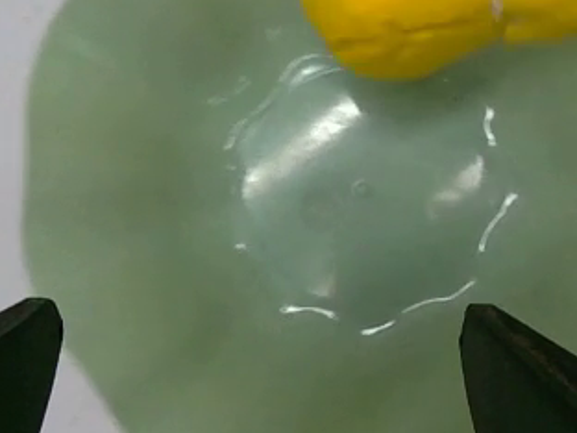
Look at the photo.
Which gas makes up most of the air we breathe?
Nitrogen
Which has the larger distance to the camera, the spot at pixel x=507, y=374 or the spot at pixel x=248, y=317?
The spot at pixel x=248, y=317 sits farther back.
What is the direct line distance between the fruit bowl @ x=121, y=248 and the spot at pixel x=8, y=136?
Just about 0.087 m.
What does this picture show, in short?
It is a close-up from above of a pale green dish with a yellow object at the top and dark gripper fingers at the lower corners.
How far back from the lens is the spot at pixel x=385, y=413?
Roughly 0.258 m.
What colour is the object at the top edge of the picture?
Bright yellow
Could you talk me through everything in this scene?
A pale green, shiny bowl-like dish fills most of the view, with light glinting off a ring around its base. A smooth yellow object is partly visible at the top, and a whitish surface shows at the left. Two dark gripper fingers poke in at the lower left and lower right.
